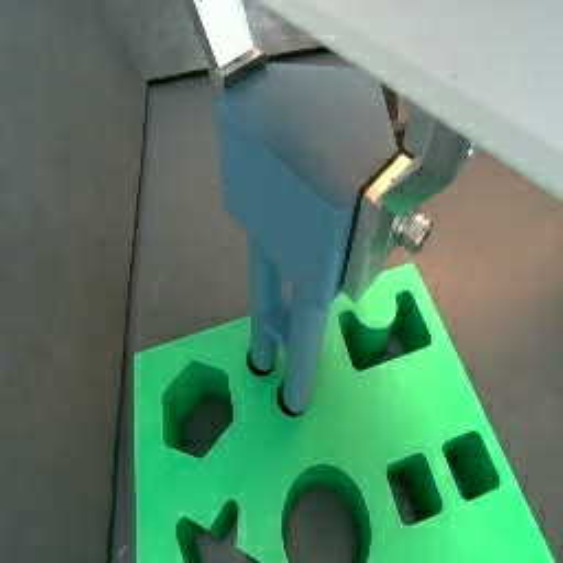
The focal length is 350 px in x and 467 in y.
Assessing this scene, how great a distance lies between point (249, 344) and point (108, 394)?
0.128m

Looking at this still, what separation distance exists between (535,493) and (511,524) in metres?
0.074

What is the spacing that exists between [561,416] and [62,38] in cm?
57.8

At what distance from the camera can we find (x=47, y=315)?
10.69 inches

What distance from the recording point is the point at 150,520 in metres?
0.211

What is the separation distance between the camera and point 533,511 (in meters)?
0.246

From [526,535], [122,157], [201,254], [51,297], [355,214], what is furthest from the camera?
[122,157]

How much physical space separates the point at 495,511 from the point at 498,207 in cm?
25.8

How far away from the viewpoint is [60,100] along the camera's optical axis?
36.4 centimetres

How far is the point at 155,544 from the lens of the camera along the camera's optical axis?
0.673ft

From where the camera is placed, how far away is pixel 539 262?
1.104 ft

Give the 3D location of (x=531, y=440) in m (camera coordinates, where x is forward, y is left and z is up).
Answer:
(0.266, -0.200, -0.092)

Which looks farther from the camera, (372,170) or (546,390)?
(546,390)

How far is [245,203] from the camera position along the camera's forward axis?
15.3 centimetres

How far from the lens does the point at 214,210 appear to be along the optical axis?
1.281ft

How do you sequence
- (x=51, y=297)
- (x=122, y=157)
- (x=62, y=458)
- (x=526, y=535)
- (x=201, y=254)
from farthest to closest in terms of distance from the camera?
(x=122, y=157), (x=201, y=254), (x=51, y=297), (x=62, y=458), (x=526, y=535)

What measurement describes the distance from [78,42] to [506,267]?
0.522 metres

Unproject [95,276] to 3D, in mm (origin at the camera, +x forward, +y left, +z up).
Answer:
(317, 166, 6)

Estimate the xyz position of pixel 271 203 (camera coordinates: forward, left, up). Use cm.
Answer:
(14.2, 0.1, 2.5)

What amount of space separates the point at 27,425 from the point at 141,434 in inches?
3.13

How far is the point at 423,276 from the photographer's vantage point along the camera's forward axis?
337mm

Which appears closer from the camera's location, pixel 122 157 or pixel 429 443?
pixel 429 443
